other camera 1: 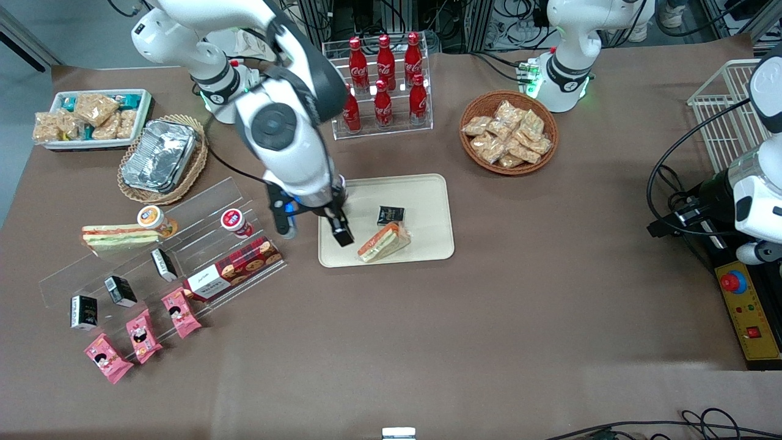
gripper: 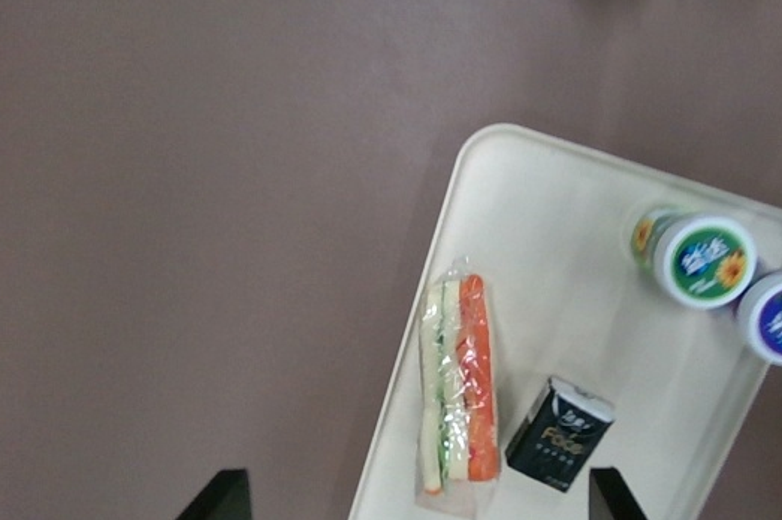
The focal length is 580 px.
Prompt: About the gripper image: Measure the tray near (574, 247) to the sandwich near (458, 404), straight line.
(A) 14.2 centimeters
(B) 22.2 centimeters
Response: A

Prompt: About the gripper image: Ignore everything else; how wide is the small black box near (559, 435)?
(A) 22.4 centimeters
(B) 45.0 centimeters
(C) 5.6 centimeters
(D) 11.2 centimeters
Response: C

